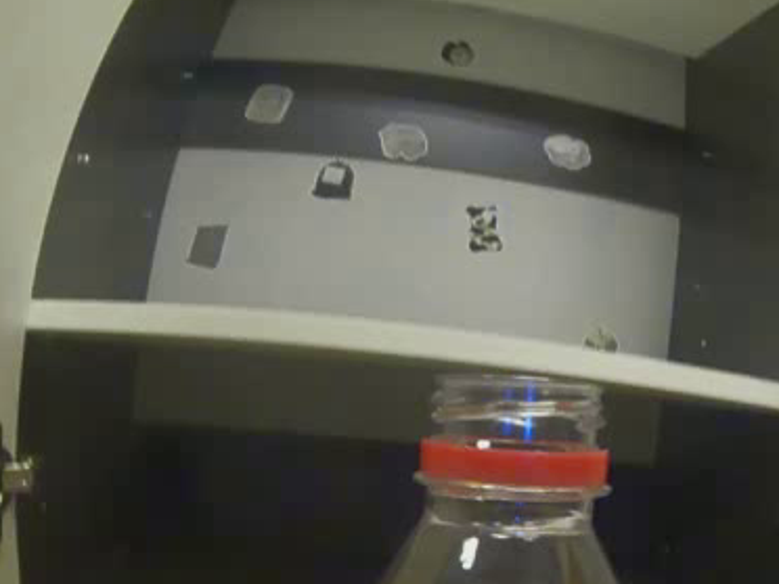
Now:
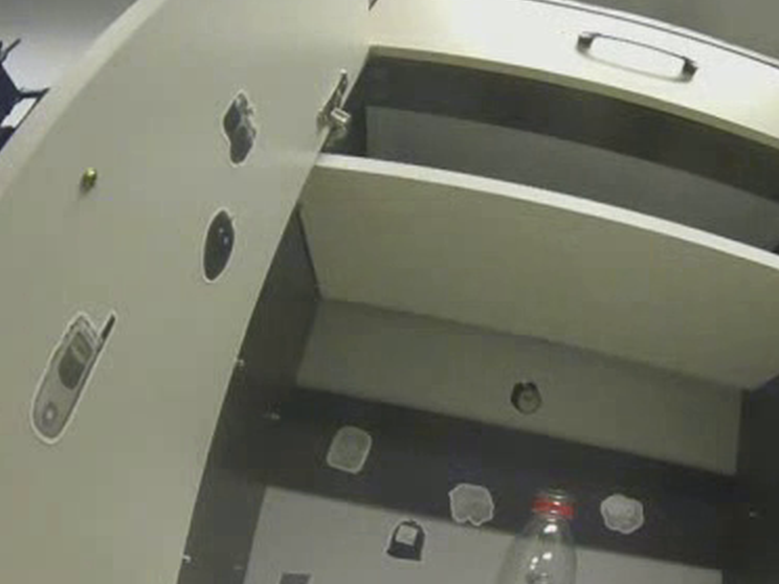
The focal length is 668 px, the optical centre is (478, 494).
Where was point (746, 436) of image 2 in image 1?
[694, 95]
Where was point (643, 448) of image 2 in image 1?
[586, 98]
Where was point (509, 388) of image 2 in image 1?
[440, 46]
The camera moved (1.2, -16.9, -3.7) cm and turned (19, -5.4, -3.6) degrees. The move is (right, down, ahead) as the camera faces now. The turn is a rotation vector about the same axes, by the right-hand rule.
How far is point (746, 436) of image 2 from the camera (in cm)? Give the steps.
In image 1: (694, 95)
Lens distortion: too large to triangulate
Estimated depth ≈ 65.7 cm
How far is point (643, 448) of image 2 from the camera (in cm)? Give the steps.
In image 1: (586, 98)
Lens distortion: too large to triangulate
Estimated depth ≈ 66.1 cm
